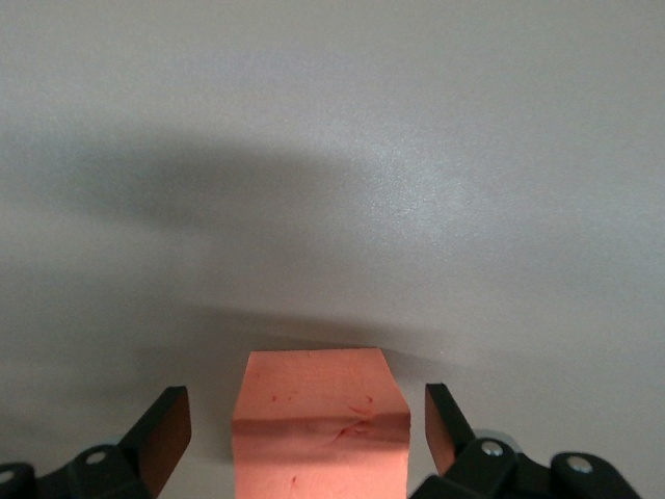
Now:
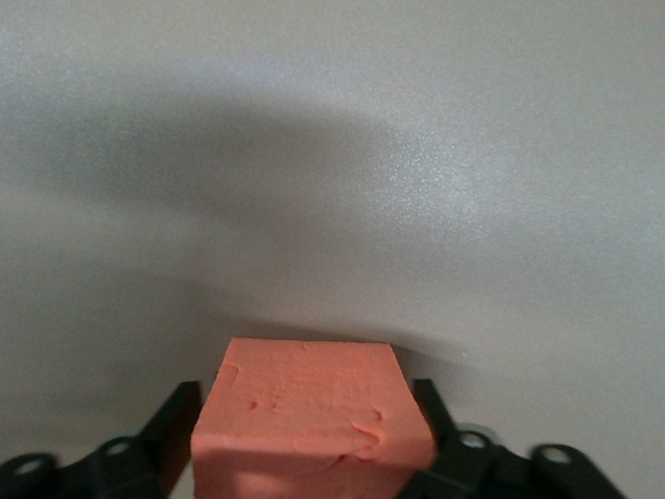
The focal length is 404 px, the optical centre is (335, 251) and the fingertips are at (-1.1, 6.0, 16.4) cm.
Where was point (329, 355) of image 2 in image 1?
[331, 359]
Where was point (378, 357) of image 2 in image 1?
[370, 358]
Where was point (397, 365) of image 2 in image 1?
[385, 363]
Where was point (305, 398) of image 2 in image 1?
[313, 391]
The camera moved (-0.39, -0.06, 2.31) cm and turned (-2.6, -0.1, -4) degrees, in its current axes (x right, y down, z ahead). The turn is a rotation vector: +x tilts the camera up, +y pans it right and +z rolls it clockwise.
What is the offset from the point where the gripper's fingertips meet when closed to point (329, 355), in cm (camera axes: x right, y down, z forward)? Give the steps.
In image 1: (331, 359)
Lens distortion: small
With the camera's turn undone = (331, 359) rotated by (2.6, 0.1, 4) degrees = (325, 339)
Disparity in y = 339 - 355 = -16 px
Pixels from centre = 339 - 251 = 88 px
Depth = (focal length * move down - pixels from centre * move ahead) / disparity = (404 * (-0.06) - 88 * 2.31) / (-16) = (-24.24 - 203.28) / (-16) = -227.52 / (-16) = 14.2 cm
Right of the camera = (x - centre x) * depth / focal length = (329 - 335) * 14.2 / 404 = -0.2 cm
Down from the camera = (y - centre y) * depth / focal length = (355 - 251) * 14.2 / 404 = 3.7 cm
Offset = (right, down, depth) - fingertips = (-0.2, 3.7, 14.2) - (-1.1, 6.0, 16.4) = (0.9, -2.3, -2.2) cm
Is that point where the fingertips would close? no
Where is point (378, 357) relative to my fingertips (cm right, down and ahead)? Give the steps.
In image 1: (370, 358)
Lens distortion: small
With the camera's turn undone = (370, 358) rotated by (2.6, 0.1, 4) degrees = (363, 341)
Disparity in y = 341 - 357 = -16 px
Pixels from centre = 341 - 251 = 90 px
Depth = (focal length * move down - pixels from centre * move ahead) / disparity = (404 * (-0.06) - 90 * 2.31) / (-16) = (-24.24 - 207.9) / (-16) = -232.14 / (-16) = 14.5 cm
Right of the camera = (x - centre x) * depth / focal length = (378 - 335) * 14.5 / 404 = 1.5 cm
Down from the camera = (y - centre y) * depth / focal length = (357 - 251) * 14.5 / 404 = 3.8 cm
Offset = (right, down, depth) - fingertips = (1.5, 3.8, 14.5) - (-1.1, 6.0, 16.4) = (2.6, -2.2, -1.9) cm
Is that point where the fingertips would close? no
